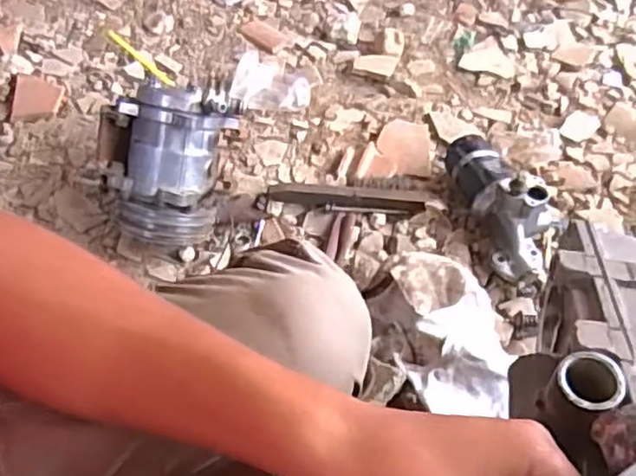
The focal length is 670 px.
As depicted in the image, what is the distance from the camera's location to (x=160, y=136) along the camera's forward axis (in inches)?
33.83

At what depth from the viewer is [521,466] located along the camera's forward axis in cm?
26.0

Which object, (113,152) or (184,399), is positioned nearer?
(184,399)

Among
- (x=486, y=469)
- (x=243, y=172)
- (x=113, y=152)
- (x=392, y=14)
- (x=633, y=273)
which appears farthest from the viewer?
(x=392, y=14)

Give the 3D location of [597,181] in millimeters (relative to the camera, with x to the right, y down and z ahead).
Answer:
(451, -92, 1088)

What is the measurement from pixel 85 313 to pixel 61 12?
1.047 meters

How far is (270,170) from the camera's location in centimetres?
104.3

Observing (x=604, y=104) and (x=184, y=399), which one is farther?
(x=604, y=104)

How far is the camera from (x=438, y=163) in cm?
109.7

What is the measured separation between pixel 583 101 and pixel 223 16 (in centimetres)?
66.0

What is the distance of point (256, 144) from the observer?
1.061 metres

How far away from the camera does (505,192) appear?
945 mm

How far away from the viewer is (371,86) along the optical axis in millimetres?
1147

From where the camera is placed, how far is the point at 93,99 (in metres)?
1.079

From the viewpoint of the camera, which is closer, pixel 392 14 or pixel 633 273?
pixel 633 273

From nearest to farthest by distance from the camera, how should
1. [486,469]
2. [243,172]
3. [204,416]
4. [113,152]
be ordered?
[486,469], [204,416], [113,152], [243,172]

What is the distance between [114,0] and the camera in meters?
1.212

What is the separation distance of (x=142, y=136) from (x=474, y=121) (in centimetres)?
56.9

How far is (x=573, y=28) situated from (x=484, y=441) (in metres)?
1.198

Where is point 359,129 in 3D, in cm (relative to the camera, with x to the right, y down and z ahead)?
(6.8, -17.9, 111.0)

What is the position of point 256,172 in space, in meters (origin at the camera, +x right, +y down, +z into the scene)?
(-0.094, -0.100, 1.036)

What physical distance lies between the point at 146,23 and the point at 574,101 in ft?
2.514

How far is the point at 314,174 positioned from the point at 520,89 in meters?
0.414
